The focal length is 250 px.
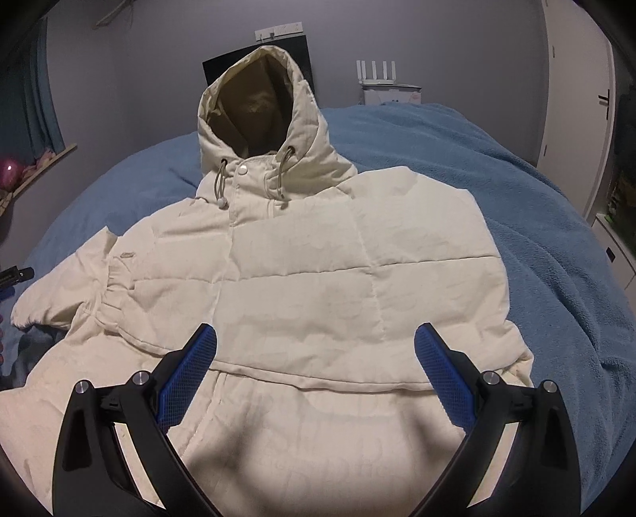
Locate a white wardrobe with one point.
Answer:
(576,100)

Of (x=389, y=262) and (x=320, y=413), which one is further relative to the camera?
(x=389, y=262)

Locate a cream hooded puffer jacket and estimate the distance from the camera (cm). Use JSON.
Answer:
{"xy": [302, 286], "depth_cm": 20.4}

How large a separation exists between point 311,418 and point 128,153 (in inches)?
102.10

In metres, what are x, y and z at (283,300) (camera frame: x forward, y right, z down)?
(0.199, -0.028, 0.033)

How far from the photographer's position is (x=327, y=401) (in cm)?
14.5

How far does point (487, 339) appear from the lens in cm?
14.7

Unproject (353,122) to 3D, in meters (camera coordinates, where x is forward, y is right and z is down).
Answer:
(0.576, 0.097, -0.368)

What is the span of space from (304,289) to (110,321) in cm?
24.2

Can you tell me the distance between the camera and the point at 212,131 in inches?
14.79

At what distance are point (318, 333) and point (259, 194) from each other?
0.23 m

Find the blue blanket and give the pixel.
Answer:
[537,223]

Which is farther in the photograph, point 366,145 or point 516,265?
point 366,145

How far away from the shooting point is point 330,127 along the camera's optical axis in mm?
575

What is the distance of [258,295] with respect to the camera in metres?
0.21

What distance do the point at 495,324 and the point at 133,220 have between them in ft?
1.93

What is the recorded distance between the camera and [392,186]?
11.64 inches

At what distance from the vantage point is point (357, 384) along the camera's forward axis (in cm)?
14.9

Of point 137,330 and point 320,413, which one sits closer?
point 320,413

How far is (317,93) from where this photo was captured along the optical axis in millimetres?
1365
